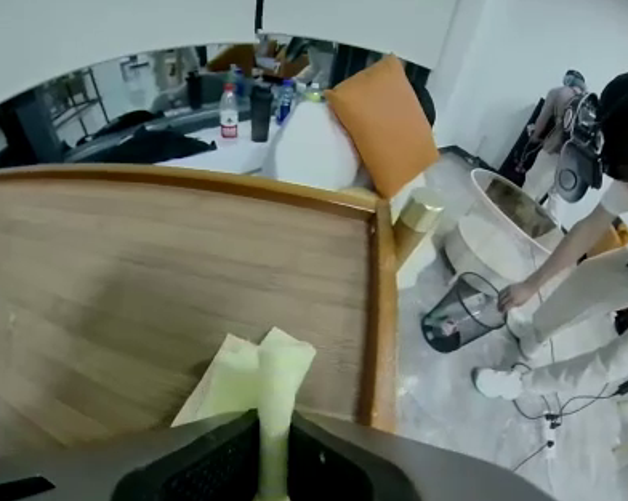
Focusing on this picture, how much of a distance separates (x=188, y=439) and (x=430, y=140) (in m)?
1.248

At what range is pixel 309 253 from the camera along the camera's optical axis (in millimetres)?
167

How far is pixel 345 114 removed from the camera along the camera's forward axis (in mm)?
886

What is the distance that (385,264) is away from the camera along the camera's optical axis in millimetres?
152

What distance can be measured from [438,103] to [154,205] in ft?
8.306

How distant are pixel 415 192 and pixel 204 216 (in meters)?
0.151

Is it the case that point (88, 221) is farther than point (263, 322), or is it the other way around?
point (88, 221)

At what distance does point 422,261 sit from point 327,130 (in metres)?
0.622

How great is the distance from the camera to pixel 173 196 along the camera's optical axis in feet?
0.612

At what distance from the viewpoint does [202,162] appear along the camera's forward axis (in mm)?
811

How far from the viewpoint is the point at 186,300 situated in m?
0.129

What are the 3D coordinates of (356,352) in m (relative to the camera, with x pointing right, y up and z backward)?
(0.025, -0.056, -0.126)

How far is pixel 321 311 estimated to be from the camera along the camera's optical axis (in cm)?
14.0

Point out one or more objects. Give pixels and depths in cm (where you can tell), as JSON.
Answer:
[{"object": "pale yellow-green cloth", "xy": [258, 370]}, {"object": "orange cushion", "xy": [382, 120], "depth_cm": 92.2}, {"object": "dark wire bin", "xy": [457, 316]}]

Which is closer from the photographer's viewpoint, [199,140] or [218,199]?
[218,199]

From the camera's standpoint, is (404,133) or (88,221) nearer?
(88,221)

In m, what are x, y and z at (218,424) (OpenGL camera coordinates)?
(-0.035, -0.067, -0.073)

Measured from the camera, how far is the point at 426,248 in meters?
1.036
